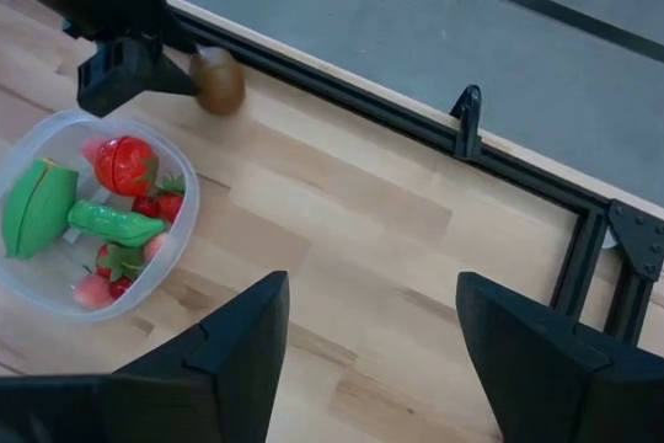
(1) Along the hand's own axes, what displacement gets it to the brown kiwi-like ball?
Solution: 0.132 meters to the left, 0.059 meters up and 0.298 meters forward.
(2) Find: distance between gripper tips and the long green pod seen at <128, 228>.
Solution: 0.301 meters, roughly.
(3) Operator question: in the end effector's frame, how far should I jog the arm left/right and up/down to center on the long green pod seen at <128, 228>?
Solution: It's 0.196 meters to the left and 0.068 meters down.
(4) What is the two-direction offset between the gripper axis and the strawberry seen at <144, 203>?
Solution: In the end effector's frame, pointing the fingers straight at the strawberry seen at <144, 203> calls for a shift of 0.194 meters to the left and 0.055 meters down.
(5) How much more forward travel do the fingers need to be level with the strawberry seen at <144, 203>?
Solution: 0.247 meters.
